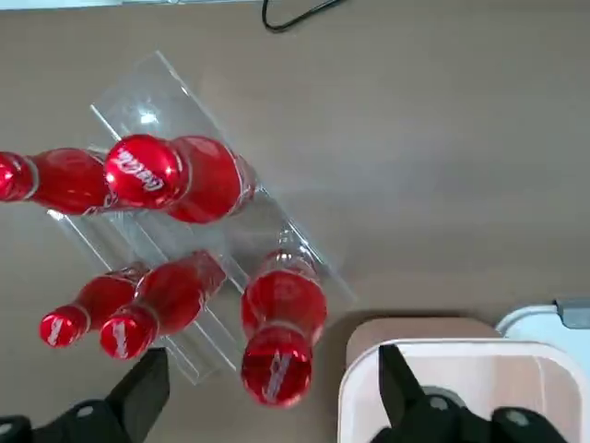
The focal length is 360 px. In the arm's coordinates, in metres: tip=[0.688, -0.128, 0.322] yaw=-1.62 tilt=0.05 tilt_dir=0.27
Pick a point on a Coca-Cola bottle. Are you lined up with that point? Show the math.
Coca-Cola bottle: at (277, 337)
Spot straight below the gripper: (276, 348)
Error right in the image ≈ 0.001 m
Error up in the image ≈ 0.010 m
Image right, in the arm's axes = (cos(yaw), sin(yaw)) = (cos(-1.62), sin(-1.62)) = (-0.049, -0.999)
Image up, in the arm's axes = (-sin(yaw), cos(yaw)) = (0.999, -0.049)
Move = error right × image right + error up × image up = 0.001 × (-0.049, -0.999) + 0.010 × (0.999, -0.049) = (0.010, -0.001) m
New position = tip + move = (0.688, -0.128) + (0.010, -0.001) = (0.698, -0.129) m
Length of the move = √(0.010² + (-0.001)²) = 0.010 m
Lined up (within 0.02 m)? 0.010 < 0.02, so yes
